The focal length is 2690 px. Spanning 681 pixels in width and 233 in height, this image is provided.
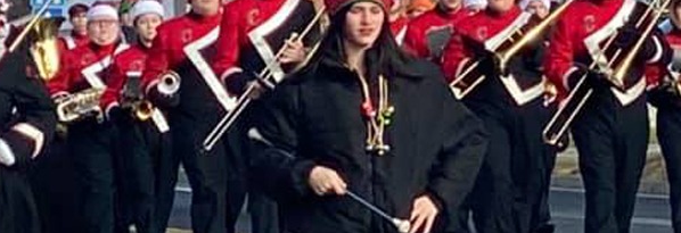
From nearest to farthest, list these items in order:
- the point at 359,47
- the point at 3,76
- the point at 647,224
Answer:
the point at 359,47
the point at 3,76
the point at 647,224

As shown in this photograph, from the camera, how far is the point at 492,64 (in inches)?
594

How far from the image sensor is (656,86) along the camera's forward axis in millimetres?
16755

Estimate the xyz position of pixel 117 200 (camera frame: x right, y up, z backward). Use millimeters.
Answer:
(-1444, -547, -17496)

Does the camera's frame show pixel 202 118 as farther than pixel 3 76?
Yes

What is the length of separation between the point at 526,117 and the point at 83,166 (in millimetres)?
3389

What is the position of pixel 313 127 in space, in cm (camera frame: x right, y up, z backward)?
(-8, -4, -855)

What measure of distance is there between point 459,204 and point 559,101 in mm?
6253

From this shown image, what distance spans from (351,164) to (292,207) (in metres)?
0.25

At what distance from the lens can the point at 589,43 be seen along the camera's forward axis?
562 inches

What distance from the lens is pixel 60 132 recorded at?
17.1 meters

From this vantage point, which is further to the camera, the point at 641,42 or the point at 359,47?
the point at 641,42

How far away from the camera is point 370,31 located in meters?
8.50

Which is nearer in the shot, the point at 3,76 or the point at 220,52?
the point at 3,76

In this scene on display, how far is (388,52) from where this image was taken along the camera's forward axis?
8570 millimetres

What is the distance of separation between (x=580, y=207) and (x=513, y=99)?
8285 millimetres

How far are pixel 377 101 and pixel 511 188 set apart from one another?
6622 mm

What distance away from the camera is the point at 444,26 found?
16.3 meters

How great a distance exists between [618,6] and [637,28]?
0.57 ft

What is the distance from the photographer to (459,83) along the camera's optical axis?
15.3 m

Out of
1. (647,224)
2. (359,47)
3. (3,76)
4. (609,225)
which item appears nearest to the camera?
(359,47)

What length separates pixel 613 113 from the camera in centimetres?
1412

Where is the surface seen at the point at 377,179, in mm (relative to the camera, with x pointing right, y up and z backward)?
(117, -199, -8524)
